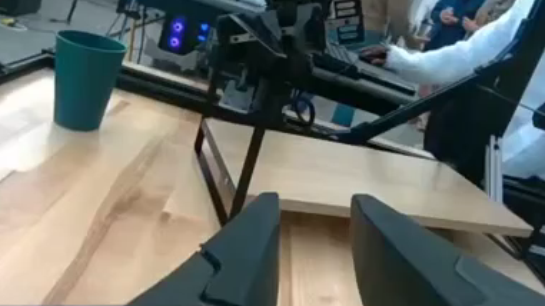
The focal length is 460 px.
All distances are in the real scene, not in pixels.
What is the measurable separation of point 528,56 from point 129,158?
0.608 meters

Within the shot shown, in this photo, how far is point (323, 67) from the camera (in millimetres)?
748

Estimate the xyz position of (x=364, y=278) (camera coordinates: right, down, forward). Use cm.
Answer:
(1.8, 2.5, 9.4)

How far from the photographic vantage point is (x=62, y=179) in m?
0.437

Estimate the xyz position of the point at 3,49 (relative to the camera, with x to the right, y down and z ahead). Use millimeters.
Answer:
(-1440, -556, 2445)

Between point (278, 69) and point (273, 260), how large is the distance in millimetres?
439

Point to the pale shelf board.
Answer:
[385,176]

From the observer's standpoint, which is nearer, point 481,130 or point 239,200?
point 239,200

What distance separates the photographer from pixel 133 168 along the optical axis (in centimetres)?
48.9

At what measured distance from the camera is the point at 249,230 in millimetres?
84

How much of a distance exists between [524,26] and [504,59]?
56mm

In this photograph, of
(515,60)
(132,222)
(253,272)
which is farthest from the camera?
(515,60)

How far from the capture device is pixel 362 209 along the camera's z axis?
0.316ft

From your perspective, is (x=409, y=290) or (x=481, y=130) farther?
(x=481, y=130)

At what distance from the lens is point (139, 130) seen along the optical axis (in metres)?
0.564

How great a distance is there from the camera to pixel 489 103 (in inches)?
28.80

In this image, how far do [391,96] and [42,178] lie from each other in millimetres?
545

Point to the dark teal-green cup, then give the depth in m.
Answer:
[87, 79], 0.529 m

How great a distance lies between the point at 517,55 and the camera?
0.708m
